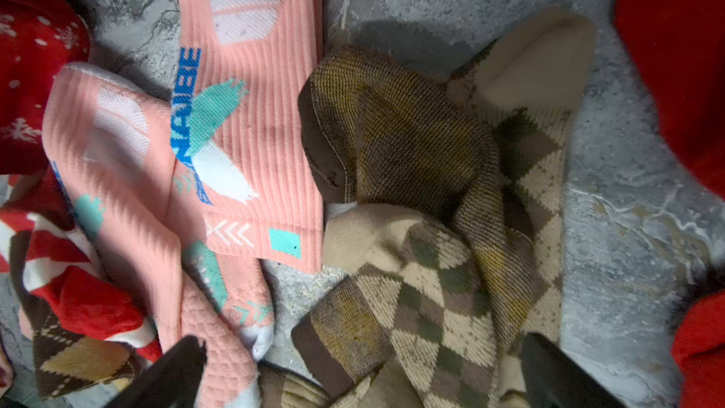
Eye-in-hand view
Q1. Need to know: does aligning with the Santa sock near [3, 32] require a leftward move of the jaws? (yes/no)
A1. yes

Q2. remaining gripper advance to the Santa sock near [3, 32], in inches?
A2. 5.3 in

